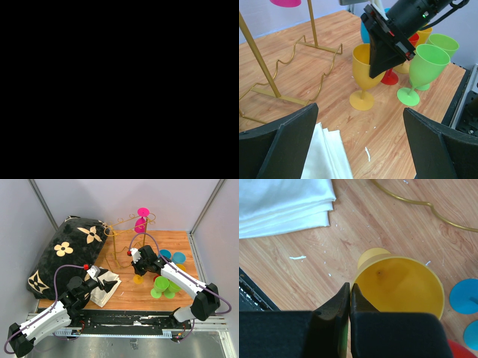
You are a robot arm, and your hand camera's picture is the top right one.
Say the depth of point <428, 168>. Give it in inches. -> That's 3.6 in.
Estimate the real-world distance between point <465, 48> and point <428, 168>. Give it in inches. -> The distance is about 29.0 in.
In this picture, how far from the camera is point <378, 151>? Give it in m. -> Around 0.349 m.
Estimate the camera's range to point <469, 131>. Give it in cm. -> About 40.4 cm from the camera.
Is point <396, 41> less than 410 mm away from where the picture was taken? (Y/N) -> Y
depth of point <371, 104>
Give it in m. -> That's 0.435 m.
